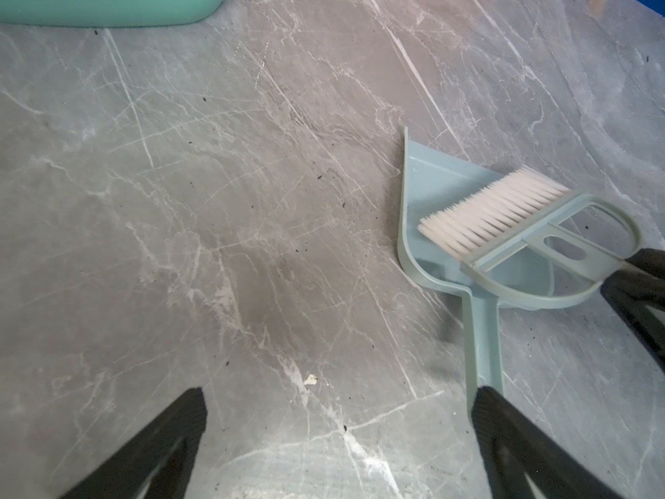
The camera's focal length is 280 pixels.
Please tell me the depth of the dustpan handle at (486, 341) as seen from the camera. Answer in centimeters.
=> About 17.4 centimeters.
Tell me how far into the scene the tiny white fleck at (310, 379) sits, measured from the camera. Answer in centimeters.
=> Around 17.2 centimeters.
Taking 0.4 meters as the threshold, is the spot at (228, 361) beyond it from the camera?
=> no
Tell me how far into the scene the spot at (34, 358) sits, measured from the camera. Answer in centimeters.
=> Around 14.6 centimeters.
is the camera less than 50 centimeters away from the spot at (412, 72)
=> yes
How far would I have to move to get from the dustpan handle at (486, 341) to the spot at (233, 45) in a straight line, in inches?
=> Around 10.3 inches, point to point.
